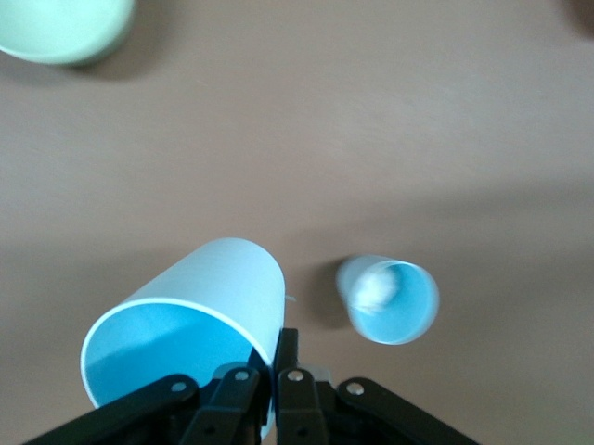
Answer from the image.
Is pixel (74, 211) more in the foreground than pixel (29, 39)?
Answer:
No.
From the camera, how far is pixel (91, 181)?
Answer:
About 342 millimetres.
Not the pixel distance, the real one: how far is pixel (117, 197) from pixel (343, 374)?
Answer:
About 307 millimetres.
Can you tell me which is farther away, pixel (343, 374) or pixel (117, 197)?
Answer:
Pixel (343, 374).
